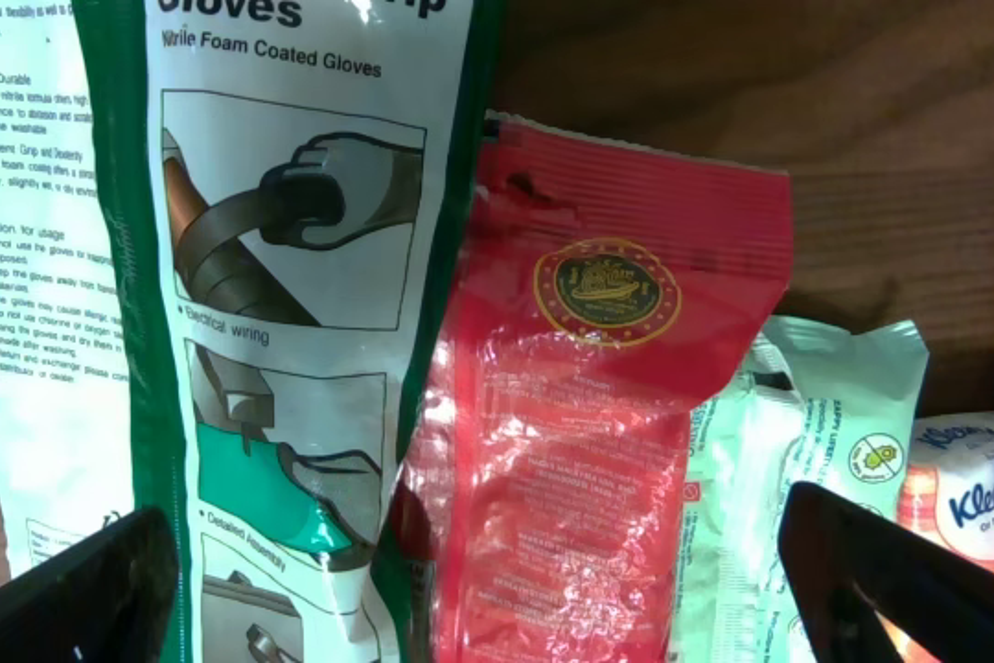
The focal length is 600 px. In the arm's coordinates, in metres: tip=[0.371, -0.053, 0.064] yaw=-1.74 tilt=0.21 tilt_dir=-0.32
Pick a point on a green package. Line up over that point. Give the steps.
Green package: pixel (807, 422)
Going straight down, the gripper lands at: (459, 451)
Gap right in the image ≈ 0.085 m
Gap up in the image ≈ 0.000 m
Image right, in the arm's axes = (cos(yaw), sin(yaw)) = (cos(-1.74), sin(-1.74)) = (-0.168, -0.986)
Image up, in the arm's axes = (-sin(yaw), cos(yaw)) = (0.986, -0.168)
Move = gap right × image right + gap up × image up = 0.085 × (-0.168, -0.986) + 0.000 × (0.986, -0.168) = (-0.014, -0.084) m
New position = tip + move = (0.371, -0.053) + (-0.014, -0.084) = (0.357, -0.137) m
Distance to move = √((-0.014)² + (-0.084)²) = 0.085 m
Lined up already (within 0.02 m)? 0.085 ≥ 0.02, so no
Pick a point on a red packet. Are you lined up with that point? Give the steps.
Red packet: pixel (626, 266)
Going straight down, the gripper lands at: (459, 451)
Gap right in the image ≈ 0.034 m
Gap up in the image ≈ 0.040 m
Image right, in the arm's axes = (cos(yaw), sin(yaw)) = (cos(-1.74), sin(-1.74)) = (-0.168, -0.986)
Image up, in the arm's axes = (-sin(yaw), cos(yaw)) = (0.986, -0.168)
Move = gap right × image right + gap up × image up = 0.034 × (-0.168, -0.986) + 0.040 × (0.986, -0.168) = (0.034, -0.040) m
New position = tip + move = (0.371, -0.053) + (0.034, -0.040) = (0.405, -0.093) m
Distance to move = √(0.034² + (-0.040)²) = 0.052 m
Lined up (within 0.02 m)? 0.052 ≥ 0.02, so no
